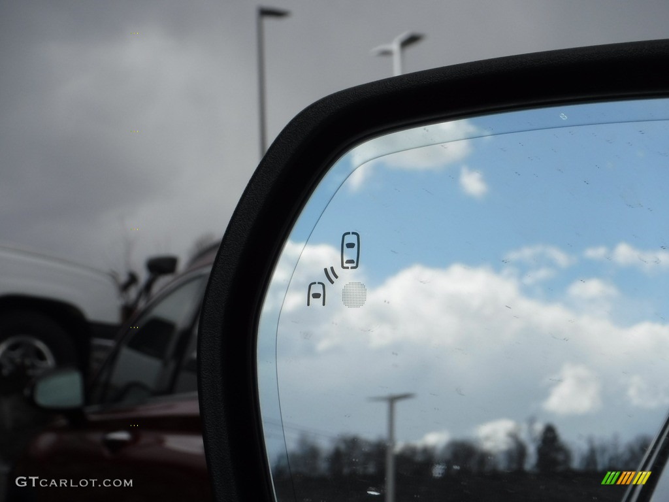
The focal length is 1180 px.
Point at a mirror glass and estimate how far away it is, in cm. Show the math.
Pixel: (59, 390)
Edge pixels: (32, 395), (83, 385)
Size in the image = √((83 − 32)² + (395 − 385)²) = 52 px
Actual size ≈ 17.0 cm
Distance from the camera = focal length × actual size ÷ size in the image = 1180 × 17.0 ÷ 52 = 385.8 cm
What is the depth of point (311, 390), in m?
2.265
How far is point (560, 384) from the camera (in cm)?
216.6
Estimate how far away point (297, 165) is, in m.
2.356
